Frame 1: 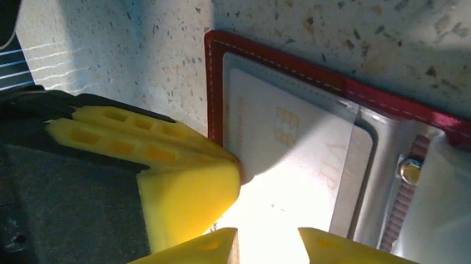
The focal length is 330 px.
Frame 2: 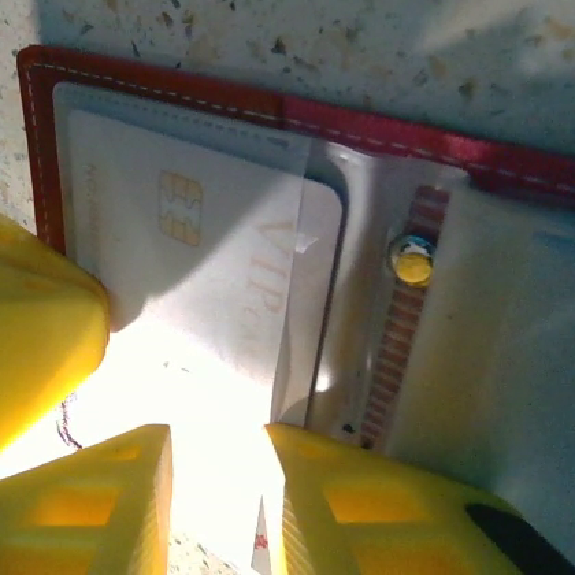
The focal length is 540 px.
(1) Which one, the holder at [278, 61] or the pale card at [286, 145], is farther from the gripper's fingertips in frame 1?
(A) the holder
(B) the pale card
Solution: A
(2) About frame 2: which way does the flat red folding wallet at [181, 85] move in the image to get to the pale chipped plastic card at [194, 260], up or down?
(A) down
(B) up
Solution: A
